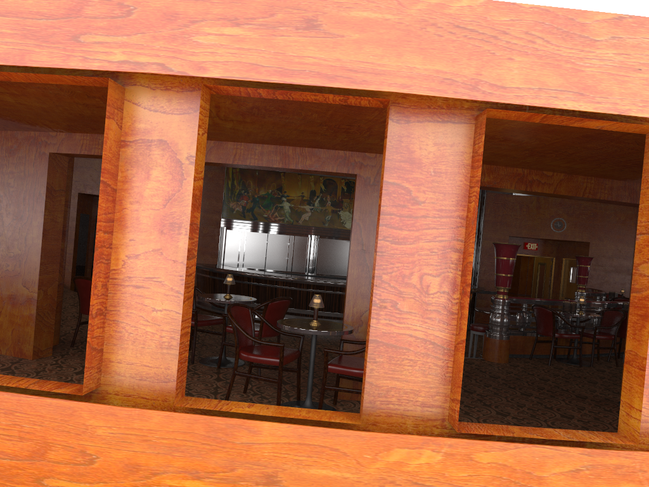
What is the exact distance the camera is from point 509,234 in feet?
49.6

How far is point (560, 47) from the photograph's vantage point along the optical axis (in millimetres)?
2429

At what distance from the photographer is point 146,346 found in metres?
2.68

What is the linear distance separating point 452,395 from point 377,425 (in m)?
0.38

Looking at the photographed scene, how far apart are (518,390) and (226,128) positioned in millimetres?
4132

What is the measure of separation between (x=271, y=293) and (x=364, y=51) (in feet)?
32.4

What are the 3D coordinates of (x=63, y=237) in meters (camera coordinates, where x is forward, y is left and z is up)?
(6.25, 2.91, 0.15)

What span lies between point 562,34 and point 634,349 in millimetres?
1473

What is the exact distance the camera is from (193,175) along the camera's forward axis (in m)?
2.66

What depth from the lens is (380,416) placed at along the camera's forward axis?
2645 mm

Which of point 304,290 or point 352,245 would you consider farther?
point 304,290

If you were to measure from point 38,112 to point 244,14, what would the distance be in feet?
9.50

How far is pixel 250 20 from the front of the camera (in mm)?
2425

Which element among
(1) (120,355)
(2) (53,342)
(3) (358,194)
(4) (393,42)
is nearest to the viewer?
(4) (393,42)

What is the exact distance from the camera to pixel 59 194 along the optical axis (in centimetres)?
570

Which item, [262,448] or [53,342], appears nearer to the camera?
[262,448]

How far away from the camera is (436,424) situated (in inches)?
104

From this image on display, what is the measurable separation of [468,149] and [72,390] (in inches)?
85.0

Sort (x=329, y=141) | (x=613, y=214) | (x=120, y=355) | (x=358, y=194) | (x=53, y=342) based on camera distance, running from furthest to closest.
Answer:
(x=613, y=214) → (x=53, y=342) → (x=358, y=194) → (x=329, y=141) → (x=120, y=355)

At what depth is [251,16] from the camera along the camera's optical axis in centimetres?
243

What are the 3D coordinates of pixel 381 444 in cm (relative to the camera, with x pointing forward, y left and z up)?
(243, -25, -84)

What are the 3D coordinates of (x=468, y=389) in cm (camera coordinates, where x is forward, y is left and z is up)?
(595, -152, -146)
